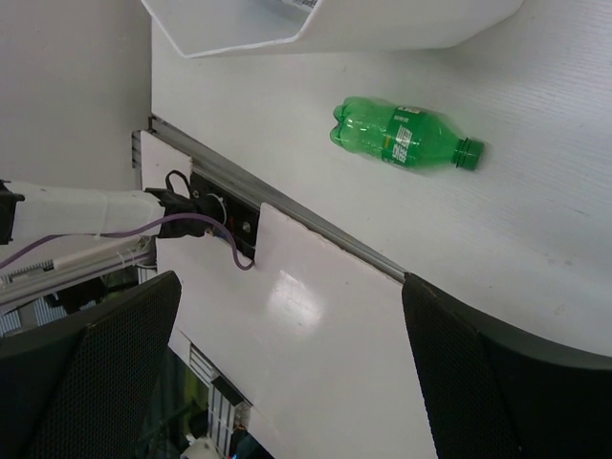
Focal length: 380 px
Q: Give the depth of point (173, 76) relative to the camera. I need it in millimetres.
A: about 700 mm
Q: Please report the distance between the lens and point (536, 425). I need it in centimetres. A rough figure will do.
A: about 6 cm
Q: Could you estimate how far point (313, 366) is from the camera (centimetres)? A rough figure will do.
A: about 67 cm
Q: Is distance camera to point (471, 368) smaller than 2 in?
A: nope
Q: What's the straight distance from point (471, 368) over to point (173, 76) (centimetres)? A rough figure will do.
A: about 75 cm
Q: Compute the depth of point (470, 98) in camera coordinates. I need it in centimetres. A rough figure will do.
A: about 38 cm
